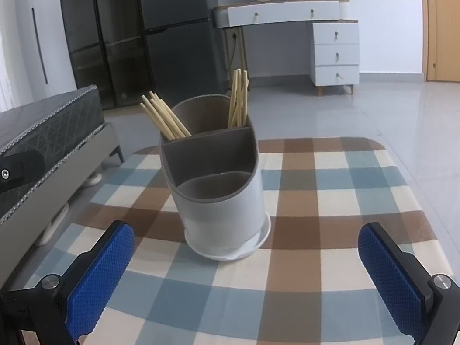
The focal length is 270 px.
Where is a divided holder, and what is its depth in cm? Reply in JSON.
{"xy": [212, 176], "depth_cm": 28.9}
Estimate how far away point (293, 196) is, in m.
0.418
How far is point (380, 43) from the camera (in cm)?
210.3
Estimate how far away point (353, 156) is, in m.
0.504
